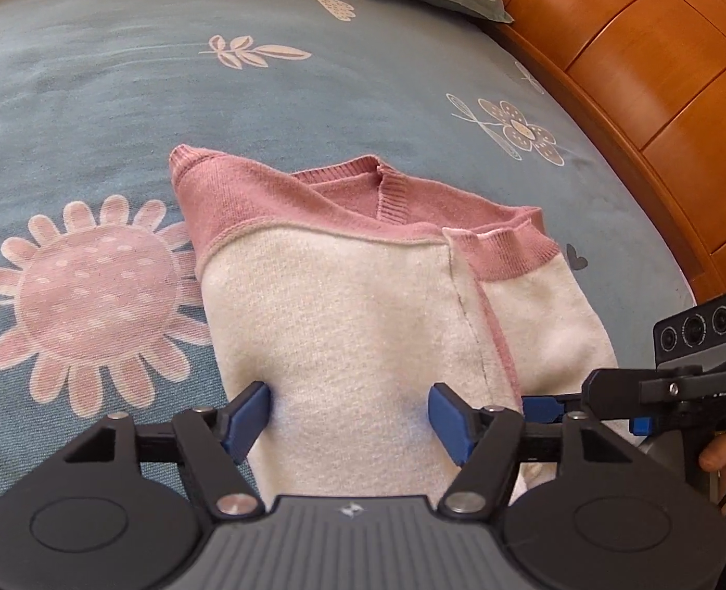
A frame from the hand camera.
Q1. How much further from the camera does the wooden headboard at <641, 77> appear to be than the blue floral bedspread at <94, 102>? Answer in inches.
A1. 13.1 in

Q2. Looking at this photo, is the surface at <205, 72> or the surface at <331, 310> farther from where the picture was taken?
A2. The surface at <205, 72>

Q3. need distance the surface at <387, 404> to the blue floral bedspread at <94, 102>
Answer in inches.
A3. 12.4 in

